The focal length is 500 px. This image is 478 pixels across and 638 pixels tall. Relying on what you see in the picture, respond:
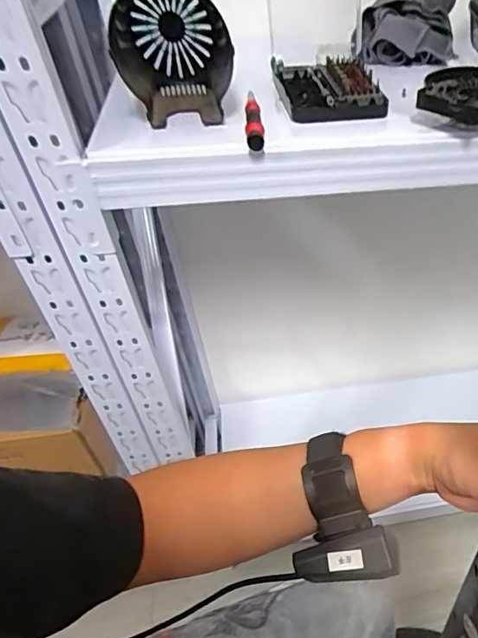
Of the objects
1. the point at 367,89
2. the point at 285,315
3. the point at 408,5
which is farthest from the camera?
the point at 285,315

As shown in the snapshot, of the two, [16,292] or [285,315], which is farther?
[285,315]

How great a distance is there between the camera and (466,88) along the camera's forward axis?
57.0 centimetres

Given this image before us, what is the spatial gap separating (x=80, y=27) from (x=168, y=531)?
28.89 inches

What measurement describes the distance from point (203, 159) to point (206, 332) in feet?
2.51

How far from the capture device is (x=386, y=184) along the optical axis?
566mm

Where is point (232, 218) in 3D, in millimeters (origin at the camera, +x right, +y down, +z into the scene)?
(7, -186, 1085)

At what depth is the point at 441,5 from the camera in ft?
2.47

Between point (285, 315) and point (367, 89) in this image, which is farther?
point (285, 315)

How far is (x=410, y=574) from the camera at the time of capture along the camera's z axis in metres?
0.99

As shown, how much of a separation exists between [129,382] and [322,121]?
0.41 m

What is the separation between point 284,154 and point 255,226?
0.55 meters

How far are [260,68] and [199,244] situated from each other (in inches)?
17.85

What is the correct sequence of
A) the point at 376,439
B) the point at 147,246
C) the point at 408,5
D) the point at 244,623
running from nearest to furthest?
the point at 376,439 < the point at 244,623 < the point at 408,5 < the point at 147,246

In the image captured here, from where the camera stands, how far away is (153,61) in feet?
2.31

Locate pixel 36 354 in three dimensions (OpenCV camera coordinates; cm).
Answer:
(-34.5, 8.4, 102.2)

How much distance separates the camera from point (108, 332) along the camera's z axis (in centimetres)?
68.5

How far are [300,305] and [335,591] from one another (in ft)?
2.47

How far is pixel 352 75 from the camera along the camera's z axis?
2.026 ft

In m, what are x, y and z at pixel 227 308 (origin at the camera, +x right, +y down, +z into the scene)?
(-0.006, -0.008, 1.253)

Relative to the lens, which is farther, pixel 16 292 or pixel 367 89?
pixel 16 292

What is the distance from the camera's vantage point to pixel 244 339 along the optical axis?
4.232ft

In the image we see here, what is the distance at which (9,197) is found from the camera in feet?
1.92
